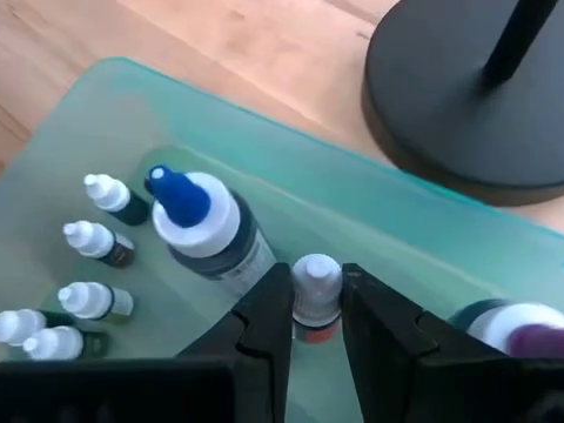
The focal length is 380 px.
1. Which way in the image should the small bottle located at (100, 244) be dragged so it ends up nearer the white cap located at (316, 269), right or left?
(a) right (b) left
(a) right
2. To drag the teal tray located at (455, 252) toward the middle of the image, which side of it do you hold, left or right?
(a) right (b) left
(b) left
3. If a person has spotted the white cap located at (316, 269), is looking leftward in the picture the right advice for finding the small bottle located at (100, 244)?
(a) yes (b) no
(a) yes
